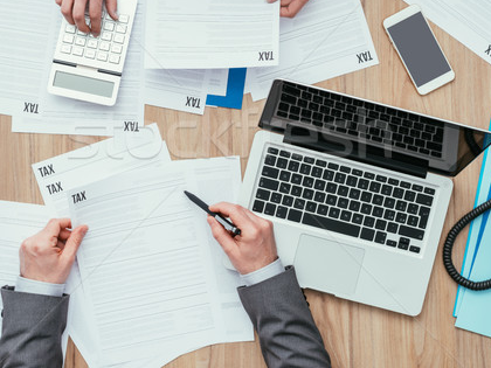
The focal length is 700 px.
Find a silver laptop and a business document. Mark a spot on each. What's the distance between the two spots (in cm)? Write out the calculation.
Silver laptop: at (355, 192), depth ≈ 109.4 cm
Business document: at (156, 263), depth ≈ 110.7 cm
Gap across the image ≈ 33.5 cm
Depth gap = 110.7 − 109.4 = 1.3 cm
Total distance = √(gap across the image² + depth gap²) = √(33.5² + 1.3²) = 33.5 cm
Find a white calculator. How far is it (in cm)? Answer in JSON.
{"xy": [94, 57], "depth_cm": 110.5}
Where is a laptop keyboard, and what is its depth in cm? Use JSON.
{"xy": [343, 198], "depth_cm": 109.2}
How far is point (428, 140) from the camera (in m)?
1.078
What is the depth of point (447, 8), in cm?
113.9
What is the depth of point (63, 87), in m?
1.100
